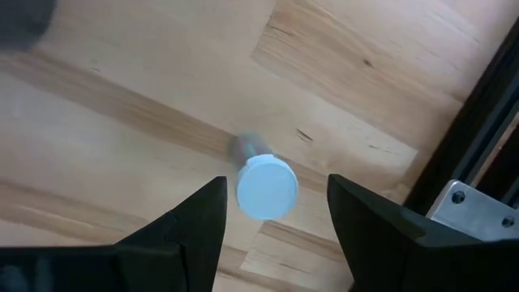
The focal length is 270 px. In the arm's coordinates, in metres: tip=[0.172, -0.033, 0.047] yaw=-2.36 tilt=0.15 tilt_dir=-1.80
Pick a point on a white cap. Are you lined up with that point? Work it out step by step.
White cap: pixel (266, 188)
Going straight down, the gripper lands at: (282, 189)
Error right in the picture: about -0.007 m
Error up in the picture: about 0.001 m
Picture right, in the arm's axes = (cos(yaw), sin(yaw)) = (cos(-2.36), sin(-2.36)) = (-0.710, -0.704)
Picture up, in the arm's axes = (-sin(yaw), cos(yaw)) = (0.704, -0.710)
Move = error right * picture right + error up * picture up = -0.007 * (-0.710, -0.704) + 0.001 * (0.704, -0.710) = (0.006, 0.004) m
Goal = tip + move = (0.172, -0.033) + (0.006, 0.004) = (0.178, -0.029) m
Length of the move = sqrt(0.006^2 + 0.004^2) = 0.007 m
Lined up (within 0.02 m)? 0.007 < 0.02, so yes
